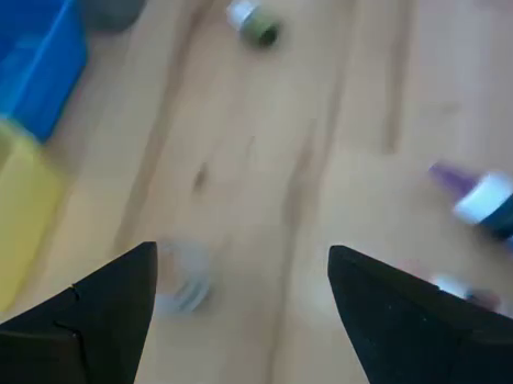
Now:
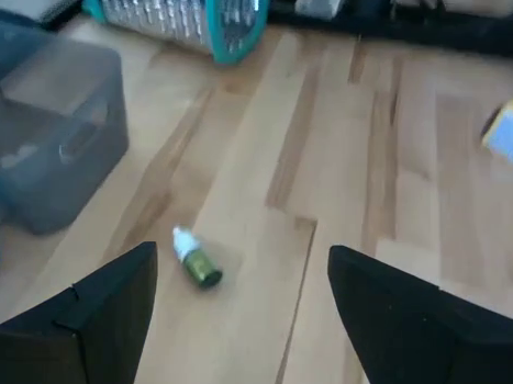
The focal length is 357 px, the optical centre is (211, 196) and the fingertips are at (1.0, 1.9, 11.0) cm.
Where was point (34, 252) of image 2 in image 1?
[112, 50]
